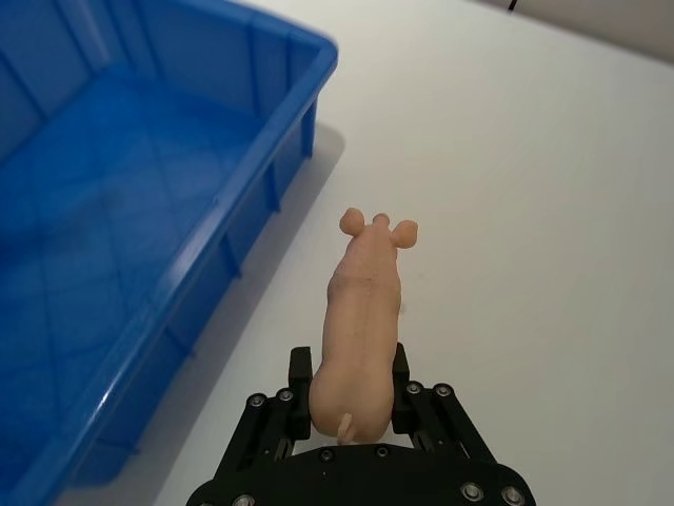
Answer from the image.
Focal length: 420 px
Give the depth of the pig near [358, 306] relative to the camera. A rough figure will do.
Somewhere near 0.15 m.
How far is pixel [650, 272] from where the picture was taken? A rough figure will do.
Looks like 0.26 m.
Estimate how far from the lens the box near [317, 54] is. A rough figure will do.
Roughly 0.22 m from the viewpoint.
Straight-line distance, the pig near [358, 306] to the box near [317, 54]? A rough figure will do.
Looks like 0.14 m.
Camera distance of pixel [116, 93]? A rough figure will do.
It's 0.28 m away.
